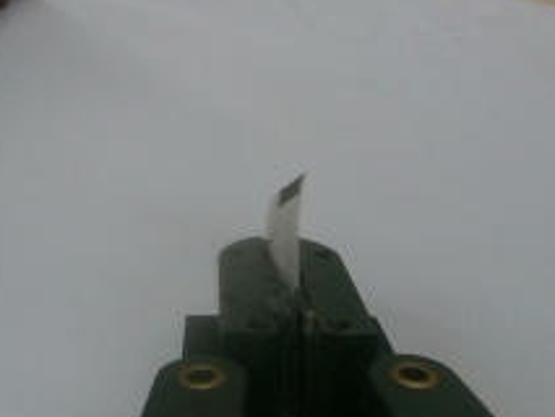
Range to pixel column 483, row 118?
The depth of pixel column 483, row 118 is 244mm.
Camera-to-pixel column 248, row 264 range?
The photo places pixel column 248, row 264 at a depth of 98mm.
whats closer to the camera pixel column 58, row 290 or pixel column 501, row 43
Looking at pixel column 58, row 290 and pixel column 501, row 43, the camera sits closer to pixel column 58, row 290.
Looking at this photo, what's the depth of pixel column 496, row 368?
The distance between the lens and pixel column 496, row 368 is 164mm.
Does pixel column 519, row 233 lie beyond 140mm of the camera?
Yes.
Depth to pixel column 431, row 76, please.
Pixel column 431, row 76 sits 260mm from the camera.
